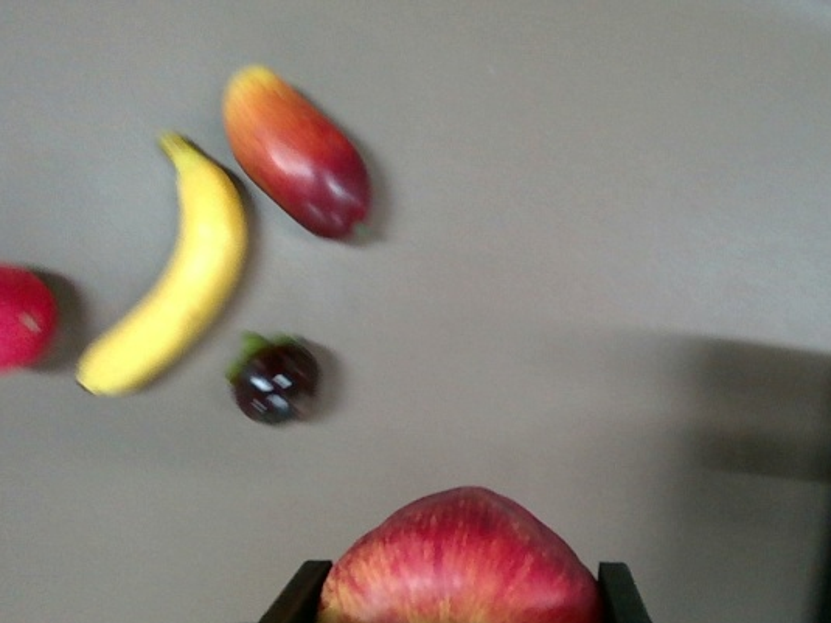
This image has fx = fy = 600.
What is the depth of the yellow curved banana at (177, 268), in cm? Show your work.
Physical span ~ 17.1 cm
Endpoints: (133, 391), (215, 164)
Span in the image = sqrt((215 - 133)**2 + (391 - 164)**2) = 241 px
Distance = focal length * physical span / span in the image = 600 * 17.1 / 241 = 42.6 cm
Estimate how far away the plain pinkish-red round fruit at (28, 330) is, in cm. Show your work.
Physical span ~ 6.5 cm
Endpoints: (28, 271), (28, 365)
Span in the image = 365 - 271 = 94 px
Distance = focal length * physical span / span in the image = 600 * 6.5 / 94 = 41.5 cm
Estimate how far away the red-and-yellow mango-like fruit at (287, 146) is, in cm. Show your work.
Physical span ~ 11.5 cm
Endpoints: (227, 91), (364, 217)
Span in the image = sqrt((364 - 227)**2 + (217 - 91)**2) = 186 px
Distance = focal length * physical span / span in the image = 600 * 11.5 / 186 = 37.1 cm
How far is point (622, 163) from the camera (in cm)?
44.2
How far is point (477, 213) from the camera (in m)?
0.442
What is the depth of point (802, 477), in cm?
48.8
